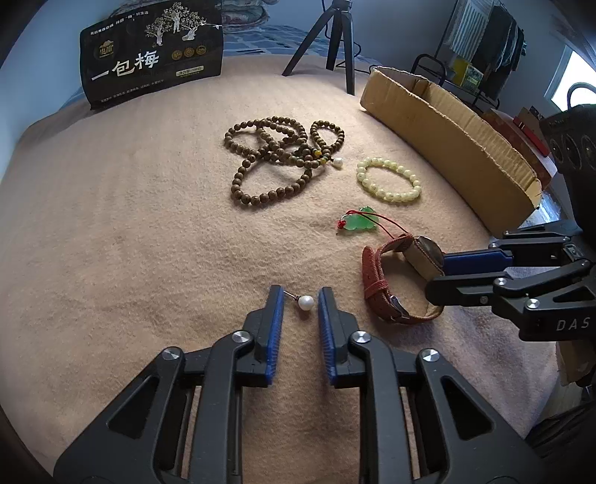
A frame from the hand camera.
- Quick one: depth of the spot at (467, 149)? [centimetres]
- 17 centimetres
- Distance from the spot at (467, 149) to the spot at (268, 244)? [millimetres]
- 208 millimetres
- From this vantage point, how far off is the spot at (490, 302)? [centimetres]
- 8 centimetres
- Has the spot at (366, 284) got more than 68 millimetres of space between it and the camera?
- yes
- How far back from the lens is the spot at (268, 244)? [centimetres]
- 14 centimetres
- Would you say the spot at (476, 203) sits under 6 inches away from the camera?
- no
